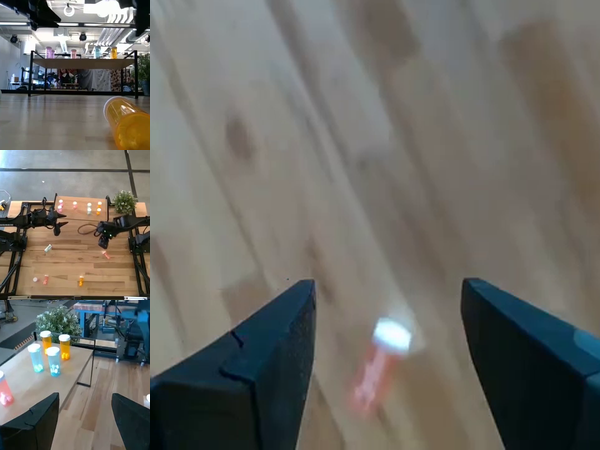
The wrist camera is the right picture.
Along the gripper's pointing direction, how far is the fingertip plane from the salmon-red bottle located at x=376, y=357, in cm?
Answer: 14.9 cm
